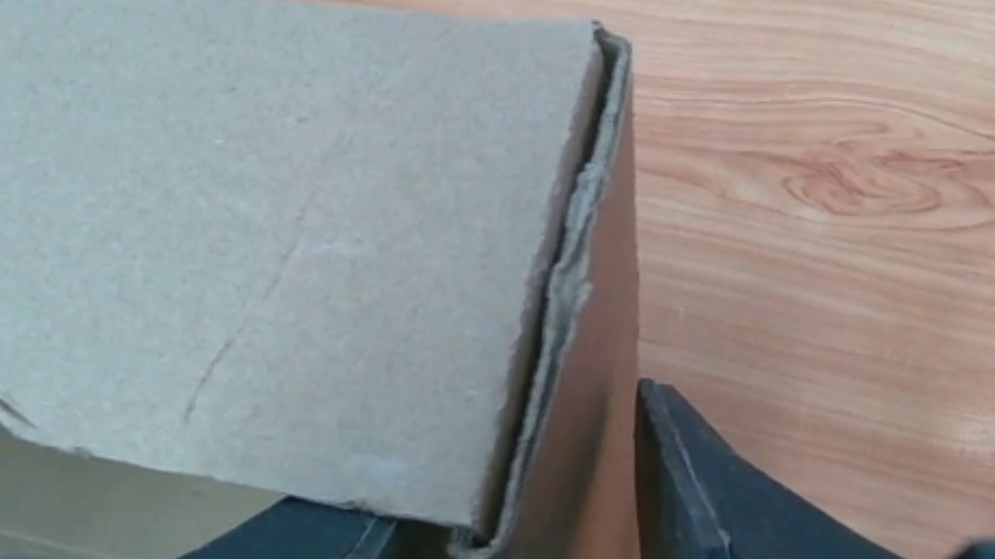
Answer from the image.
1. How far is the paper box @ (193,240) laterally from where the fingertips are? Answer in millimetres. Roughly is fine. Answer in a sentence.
With respect to the gripper tips, the lateral displacement of the paper box @ (193,240) is 33 mm to the left.
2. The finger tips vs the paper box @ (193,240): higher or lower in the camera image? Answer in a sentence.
The finger tips are lower in the camera image.
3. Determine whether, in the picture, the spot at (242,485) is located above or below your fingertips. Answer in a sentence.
The spot at (242,485) appears below the fingertips in the picture.
